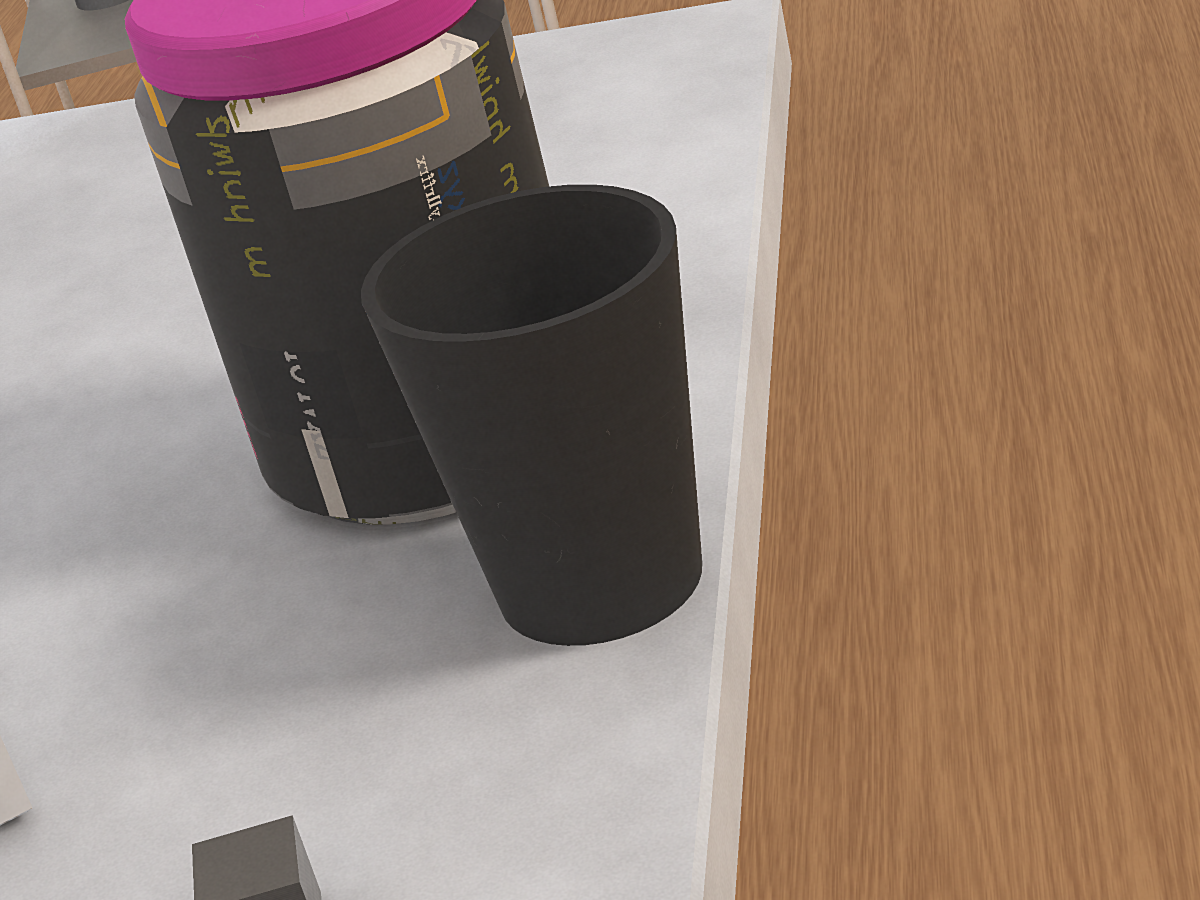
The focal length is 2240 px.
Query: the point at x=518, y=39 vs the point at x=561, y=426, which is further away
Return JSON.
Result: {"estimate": "point at x=518, y=39"}
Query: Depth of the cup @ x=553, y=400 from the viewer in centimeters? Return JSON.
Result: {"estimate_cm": 44.3}
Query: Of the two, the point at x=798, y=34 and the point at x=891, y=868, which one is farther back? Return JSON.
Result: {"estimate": "point at x=798, y=34"}
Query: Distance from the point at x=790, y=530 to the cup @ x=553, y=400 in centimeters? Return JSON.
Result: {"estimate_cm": 142.0}
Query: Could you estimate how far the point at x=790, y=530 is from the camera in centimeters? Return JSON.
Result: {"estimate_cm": 185.1}
